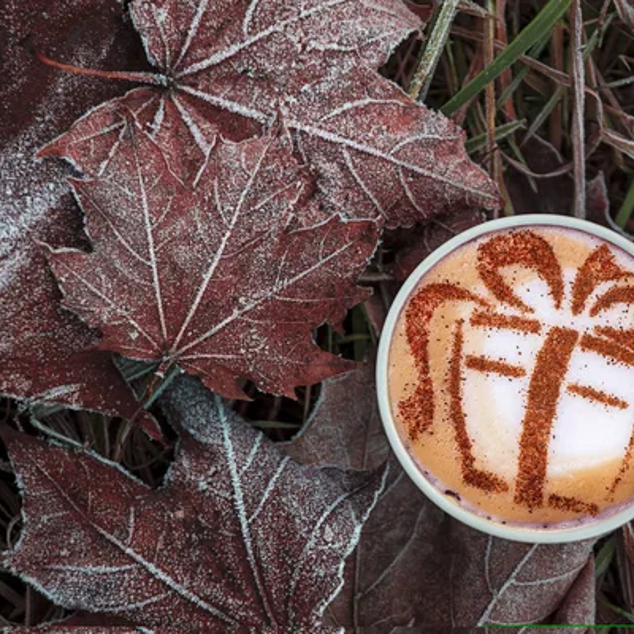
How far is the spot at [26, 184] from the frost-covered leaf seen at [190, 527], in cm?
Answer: Around 11 cm, point to point.
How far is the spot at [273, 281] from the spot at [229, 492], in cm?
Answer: Around 6 cm, point to point.
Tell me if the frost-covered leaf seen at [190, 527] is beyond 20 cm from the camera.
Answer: Yes
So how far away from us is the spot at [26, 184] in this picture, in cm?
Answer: About 42 cm from the camera.
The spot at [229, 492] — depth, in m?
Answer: Looks like 0.43 m.
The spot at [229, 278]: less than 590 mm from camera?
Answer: Yes
